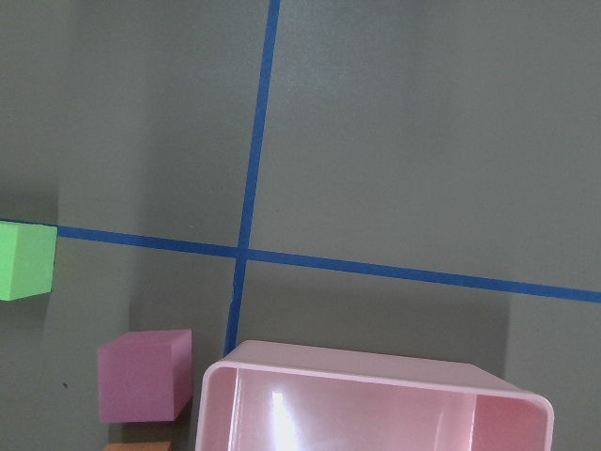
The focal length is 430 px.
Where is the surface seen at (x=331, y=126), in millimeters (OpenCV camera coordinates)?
(30, -92, 411)

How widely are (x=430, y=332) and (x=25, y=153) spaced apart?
418mm

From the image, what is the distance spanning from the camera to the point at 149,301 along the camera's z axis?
40.8 centimetres

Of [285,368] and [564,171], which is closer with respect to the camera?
[285,368]

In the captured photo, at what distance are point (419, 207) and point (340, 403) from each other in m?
0.198

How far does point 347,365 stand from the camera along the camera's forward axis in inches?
13.35

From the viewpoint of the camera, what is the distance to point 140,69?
41.1 centimetres

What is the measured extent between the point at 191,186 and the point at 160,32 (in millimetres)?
150

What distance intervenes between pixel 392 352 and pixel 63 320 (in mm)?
311

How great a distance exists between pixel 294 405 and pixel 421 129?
0.286 metres

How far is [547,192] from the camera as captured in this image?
0.411m

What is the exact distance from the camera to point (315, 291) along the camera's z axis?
0.408 metres

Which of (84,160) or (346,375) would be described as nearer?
(346,375)

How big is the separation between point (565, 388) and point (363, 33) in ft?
1.269

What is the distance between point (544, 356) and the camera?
1.339ft

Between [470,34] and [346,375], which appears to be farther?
[470,34]

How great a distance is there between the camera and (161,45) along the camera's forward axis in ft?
1.348

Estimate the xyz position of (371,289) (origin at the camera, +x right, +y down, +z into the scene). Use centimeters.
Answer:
(6.7, 6.2, 40.8)

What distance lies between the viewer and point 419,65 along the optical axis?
411mm

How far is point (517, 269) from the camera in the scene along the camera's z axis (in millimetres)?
409

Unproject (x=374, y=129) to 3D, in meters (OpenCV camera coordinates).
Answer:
(0.070, -0.090, 0.411)
